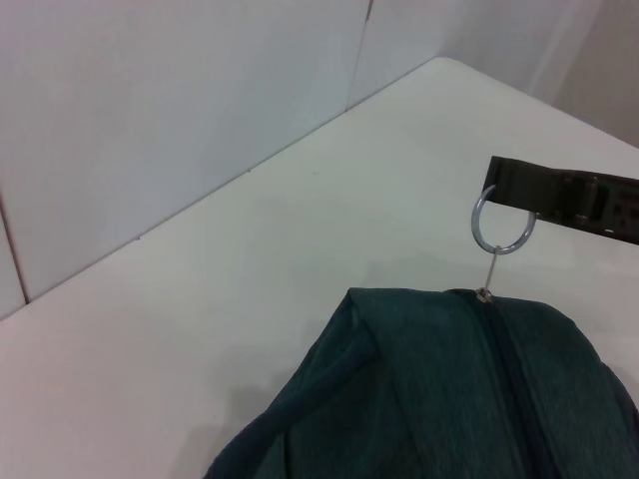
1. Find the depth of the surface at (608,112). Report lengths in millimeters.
The distance between the lens and the surface at (608,112) is 1418 mm.
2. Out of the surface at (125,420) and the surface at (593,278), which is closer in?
Comparing how far the surface at (125,420) and the surface at (593,278) are from the camera, the nearer is the surface at (125,420).
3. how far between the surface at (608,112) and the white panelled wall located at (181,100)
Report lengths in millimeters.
Straight-line distance, the surface at (608,112) to the white panelled wall located at (181,100): 1266 mm.
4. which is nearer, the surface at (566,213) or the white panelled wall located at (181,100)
Looking at the surface at (566,213) and the white panelled wall located at (181,100), what sits nearer the lens is the surface at (566,213).
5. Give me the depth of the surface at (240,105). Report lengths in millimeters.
As far as I can tell, the surface at (240,105) is 499 mm from the camera.
